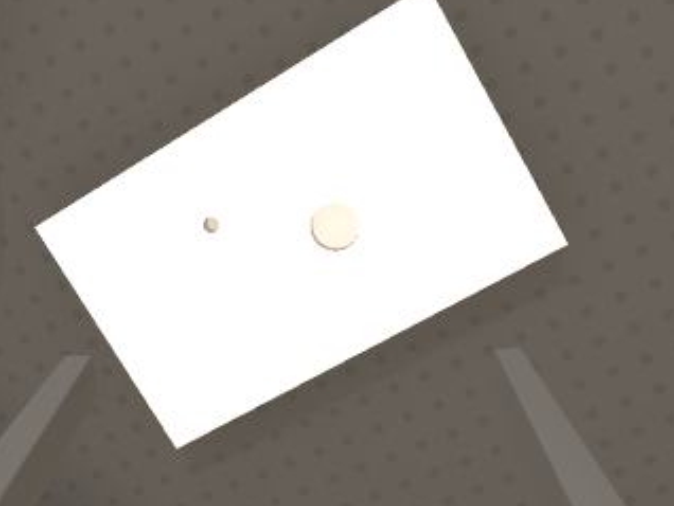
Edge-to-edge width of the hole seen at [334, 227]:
1.6 cm
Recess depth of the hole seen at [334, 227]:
0.6 cm
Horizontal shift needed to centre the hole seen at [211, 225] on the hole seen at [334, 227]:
4.0 cm
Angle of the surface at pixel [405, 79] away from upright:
90°
